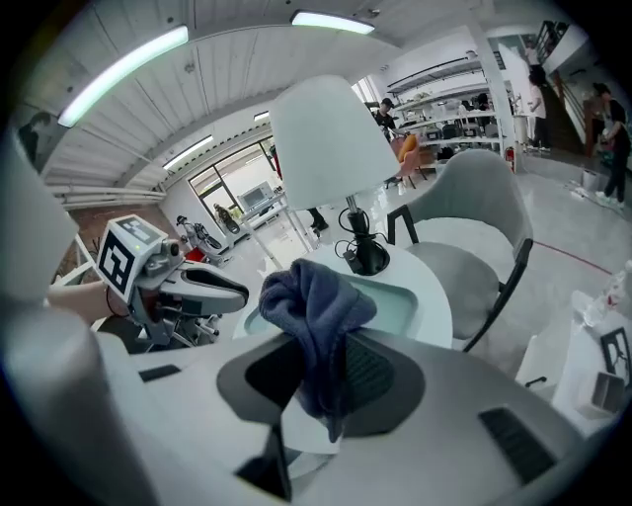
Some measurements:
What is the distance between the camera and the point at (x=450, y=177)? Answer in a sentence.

The camera is separated from the point at (x=450, y=177) by 44.5 centimeters.

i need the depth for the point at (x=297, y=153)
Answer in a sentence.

From the lens, the point at (x=297, y=153) is about 18.3 centimeters away.

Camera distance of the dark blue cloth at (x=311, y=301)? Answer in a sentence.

Looking through the camera, the dark blue cloth at (x=311, y=301) is about 9.7 centimeters away.

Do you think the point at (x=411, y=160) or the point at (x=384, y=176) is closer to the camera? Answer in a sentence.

Looking at the point at (x=411, y=160) and the point at (x=384, y=176), what sits nearer the lens is the point at (x=384, y=176).

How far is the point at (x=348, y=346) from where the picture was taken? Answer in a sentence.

Measured from the camera, the point at (x=348, y=346) is 8.6 centimeters away.

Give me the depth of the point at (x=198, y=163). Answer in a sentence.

The distance between the lens and the point at (x=198, y=163) is 318.3 centimeters.

